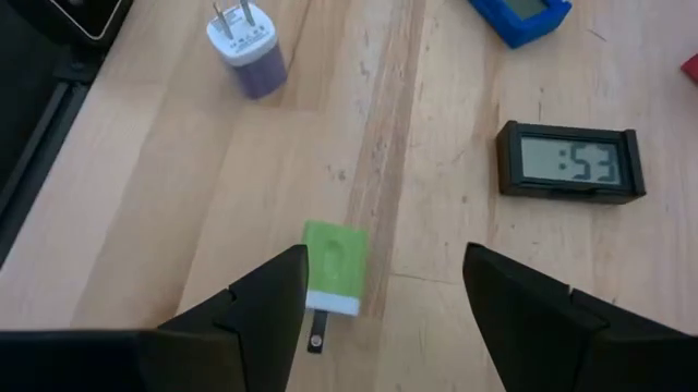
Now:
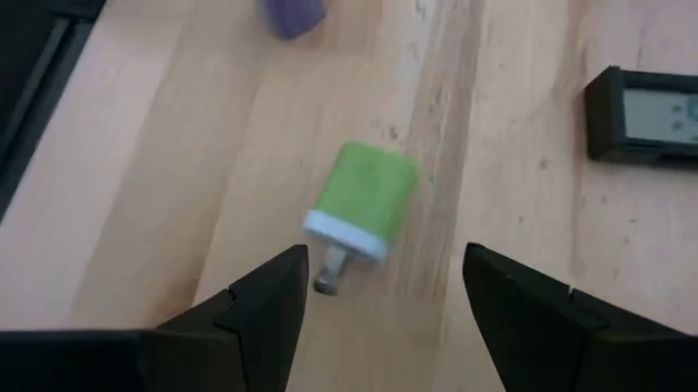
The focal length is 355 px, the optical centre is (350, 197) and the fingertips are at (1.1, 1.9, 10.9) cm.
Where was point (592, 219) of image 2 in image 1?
[504, 242]
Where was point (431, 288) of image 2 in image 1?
[373, 304]
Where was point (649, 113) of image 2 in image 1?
[541, 157]
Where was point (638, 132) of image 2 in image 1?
[533, 172]
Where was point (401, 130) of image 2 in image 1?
[349, 173]
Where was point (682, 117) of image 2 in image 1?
[566, 159]
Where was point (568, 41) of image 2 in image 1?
[484, 98]
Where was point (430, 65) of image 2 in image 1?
[372, 119]
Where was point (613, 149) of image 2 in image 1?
[515, 187]
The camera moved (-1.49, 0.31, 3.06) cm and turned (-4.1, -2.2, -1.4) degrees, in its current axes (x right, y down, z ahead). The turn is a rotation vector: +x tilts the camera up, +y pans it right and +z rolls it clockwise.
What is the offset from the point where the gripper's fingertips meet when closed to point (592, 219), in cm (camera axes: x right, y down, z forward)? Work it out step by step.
Match in image 1: (504, 242)
Lens distortion: small
Without the rotation = (504, 242) rotated by (4.1, 2.2, 1.4) degrees = (518, 221)
Parallax in x = 518 - 592 = -74 px
Pixels from centre = 518 - 350 = 168 px
Depth = (focal length * move right - pixels from centre * move ahead) / parallax = (355 * (-1.49) - 168 * 3.06) / (-74) = (-528.95 - 514.08) / (-74) = -1043.03 / (-74) = 14.1 cm
Right of the camera = (x - centre x) * depth / focal length = (592 - 350) * 14.1 / 355 = 9.6 cm
Down from the camera = (y - centre y) * depth / focal length = (219 - 197) * 14.1 / 355 = 0.9 cm
Offset = (right, down, depth) - fingertips = (9.6, 0.9, 14.1) - (1.1, 1.9, 10.9) = (8.5, -1.0, 3.2) cm
Between the fingers? no
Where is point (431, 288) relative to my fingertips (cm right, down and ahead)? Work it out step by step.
Match in image 1: (373, 304)
Lens distortion: small
Without the rotation = (373, 304) rotated by (4.1, 2.2, 1.4) degrees = (384, 278)
Parallax in x = 384 - 431 = -47 px
Pixels from centre = 384 - 350 = 34 px
Depth = (focal length * move right - pixels from centre * move ahead) / parallax = (355 * (-1.49) - 34 * 3.06) / (-47) = (-528.95 - 104.04) / (-47) = -632.99 / (-47) = 13.5 cm
Right of the camera = (x - centre x) * depth / focal length = (431 - 350) * 13.5 / 355 = 3.1 cm
Down from the camera = (y - centre y) * depth / focal length = (288 - 197) * 13.5 / 355 = 3.5 cm
Offset = (right, down, depth) - fingertips = (3.1, 3.5, 13.5) - (1.1, 1.9, 10.9) = (2.0, 1.6, 2.6) cm
Between the fingers? no
